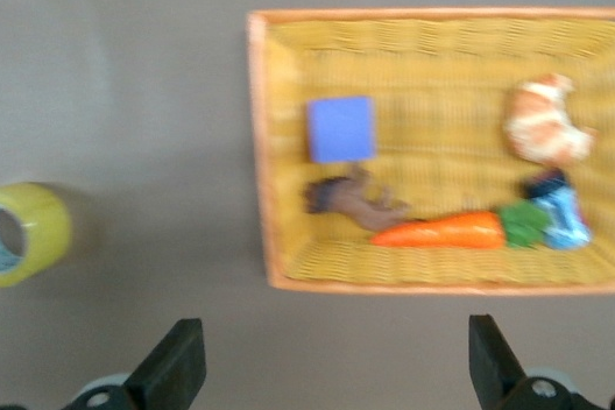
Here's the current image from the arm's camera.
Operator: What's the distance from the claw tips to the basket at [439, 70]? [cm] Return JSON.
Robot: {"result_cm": 37.9}
